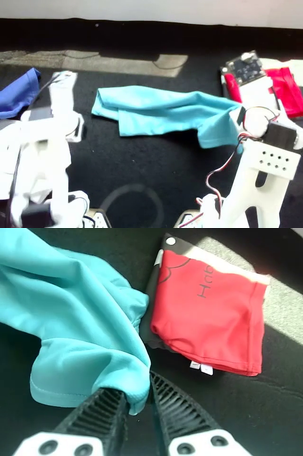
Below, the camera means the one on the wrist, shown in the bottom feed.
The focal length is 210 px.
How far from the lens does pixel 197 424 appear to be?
0.088m

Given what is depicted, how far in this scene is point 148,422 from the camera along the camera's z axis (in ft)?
0.921

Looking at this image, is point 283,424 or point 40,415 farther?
point 283,424

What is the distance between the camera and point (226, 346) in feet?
0.897

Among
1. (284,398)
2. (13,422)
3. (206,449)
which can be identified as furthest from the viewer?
(284,398)

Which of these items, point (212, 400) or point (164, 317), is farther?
point (212, 400)

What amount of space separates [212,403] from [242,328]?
118 millimetres

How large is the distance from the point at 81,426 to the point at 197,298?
22.1 centimetres

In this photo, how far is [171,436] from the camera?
8.1cm

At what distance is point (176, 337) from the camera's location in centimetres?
23.6

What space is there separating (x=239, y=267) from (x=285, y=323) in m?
0.151

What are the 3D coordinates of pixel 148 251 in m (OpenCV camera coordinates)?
(-0.012, -0.126, 0.297)

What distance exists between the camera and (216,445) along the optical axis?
0.251 ft

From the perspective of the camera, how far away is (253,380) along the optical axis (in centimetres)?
35.2

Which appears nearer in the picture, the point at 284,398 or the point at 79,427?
the point at 79,427

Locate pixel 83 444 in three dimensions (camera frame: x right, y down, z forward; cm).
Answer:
(-2.5, 3.5, 7.3)

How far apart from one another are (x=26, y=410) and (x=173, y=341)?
0.577 ft

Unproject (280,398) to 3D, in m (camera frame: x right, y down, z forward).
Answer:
(0.214, 0.097, 0.372)

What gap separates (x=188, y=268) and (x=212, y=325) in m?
0.080

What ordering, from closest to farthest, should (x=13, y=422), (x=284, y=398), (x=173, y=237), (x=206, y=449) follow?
(x=206, y=449), (x=13, y=422), (x=173, y=237), (x=284, y=398)

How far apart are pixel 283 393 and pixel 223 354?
0.189 meters

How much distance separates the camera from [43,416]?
236 mm

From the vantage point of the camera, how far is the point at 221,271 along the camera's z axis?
29.8cm
